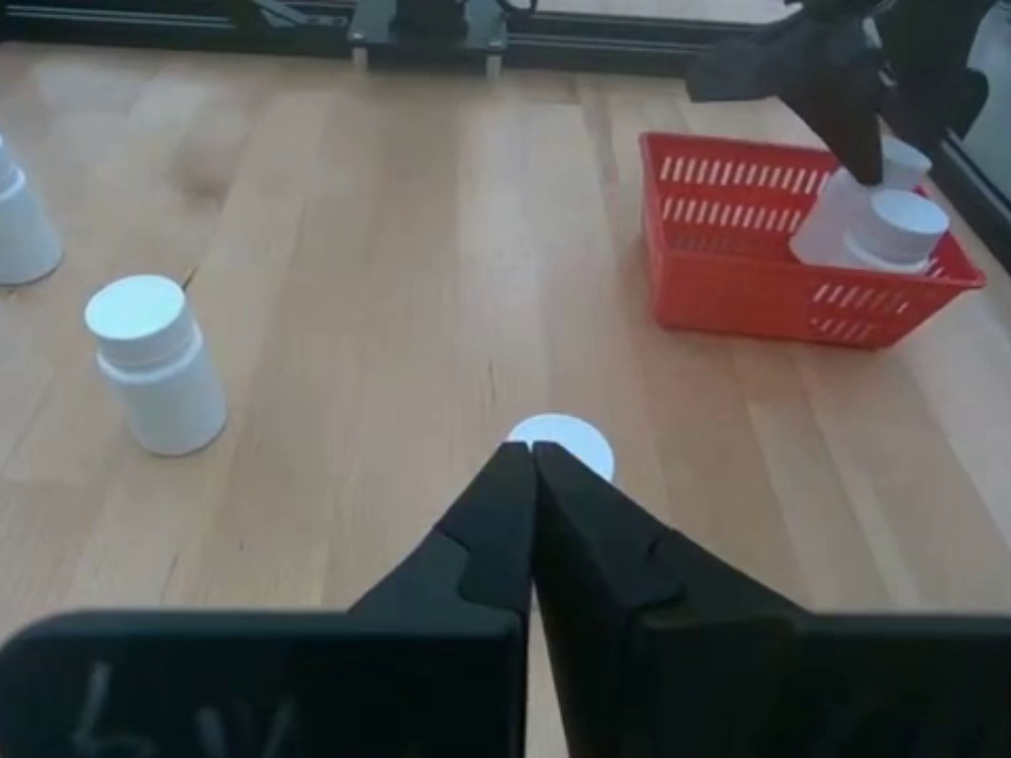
Would a gripper starting at the left edge of the image have less or more risk of hitting the cap seen at <137, 314> than one at the right edge?
a) less
b) more
b) more
If a pan meant to centre the small white cylindrical bottle seen at <156, 367> went the wrong way, which edge of the view would the small white cylindrical bottle seen at <156, 367> drift toward, right or left?
a) left
b) right
a) left
